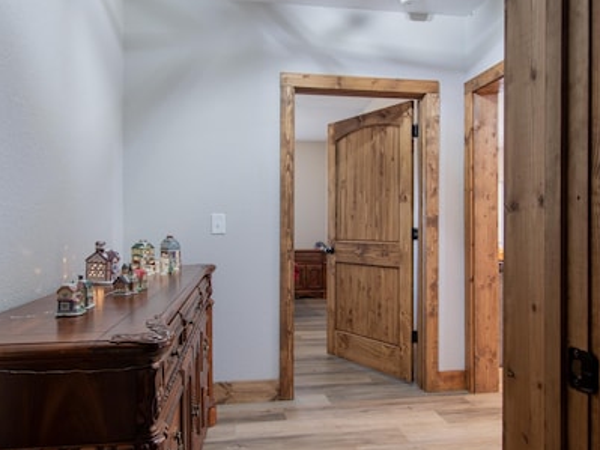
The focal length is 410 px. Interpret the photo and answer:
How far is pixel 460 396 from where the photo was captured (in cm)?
283

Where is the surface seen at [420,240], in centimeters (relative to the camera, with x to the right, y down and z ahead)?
(86, 11, 300)

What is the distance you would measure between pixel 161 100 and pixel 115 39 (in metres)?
0.42

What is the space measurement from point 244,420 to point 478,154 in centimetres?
232

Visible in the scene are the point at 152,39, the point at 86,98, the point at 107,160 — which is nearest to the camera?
the point at 86,98

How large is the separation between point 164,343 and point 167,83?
2.28m

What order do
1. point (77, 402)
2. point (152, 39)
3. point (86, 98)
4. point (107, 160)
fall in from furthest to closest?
point (152, 39), point (107, 160), point (86, 98), point (77, 402)

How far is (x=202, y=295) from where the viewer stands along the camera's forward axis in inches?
74.1

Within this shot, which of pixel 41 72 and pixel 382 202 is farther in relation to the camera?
pixel 382 202

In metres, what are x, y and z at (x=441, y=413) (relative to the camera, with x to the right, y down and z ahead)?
(0.87, 1.17, 2.56)

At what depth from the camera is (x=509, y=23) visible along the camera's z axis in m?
0.71

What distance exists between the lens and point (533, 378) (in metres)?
0.64

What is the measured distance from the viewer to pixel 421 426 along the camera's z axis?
2361 millimetres

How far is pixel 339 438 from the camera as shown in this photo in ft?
7.17

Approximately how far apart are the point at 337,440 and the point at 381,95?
222cm

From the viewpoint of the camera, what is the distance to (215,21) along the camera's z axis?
2.72 m

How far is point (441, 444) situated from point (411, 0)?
8.74 ft

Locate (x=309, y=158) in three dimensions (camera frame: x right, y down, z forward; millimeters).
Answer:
(141, -1129, 7151)

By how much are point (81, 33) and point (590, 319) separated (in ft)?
6.84

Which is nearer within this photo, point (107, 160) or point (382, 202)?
point (107, 160)

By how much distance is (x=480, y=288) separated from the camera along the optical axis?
2913mm

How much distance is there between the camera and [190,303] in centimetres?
143

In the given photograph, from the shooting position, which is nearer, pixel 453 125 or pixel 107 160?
pixel 107 160
